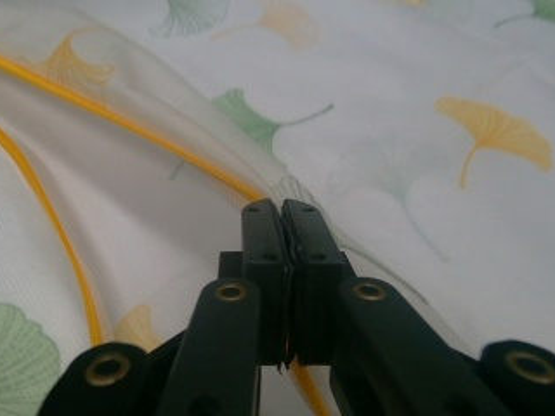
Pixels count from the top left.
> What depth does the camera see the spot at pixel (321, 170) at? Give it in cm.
approximately 17.9 cm
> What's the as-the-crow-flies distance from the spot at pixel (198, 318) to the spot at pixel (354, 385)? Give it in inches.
approximately 1.2 in
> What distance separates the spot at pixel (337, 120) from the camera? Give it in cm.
approximately 19.4 cm
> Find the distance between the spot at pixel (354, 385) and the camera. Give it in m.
approximately 0.069 m
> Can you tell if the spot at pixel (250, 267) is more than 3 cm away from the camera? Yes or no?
yes
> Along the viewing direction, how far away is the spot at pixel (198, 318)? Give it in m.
approximately 0.063 m
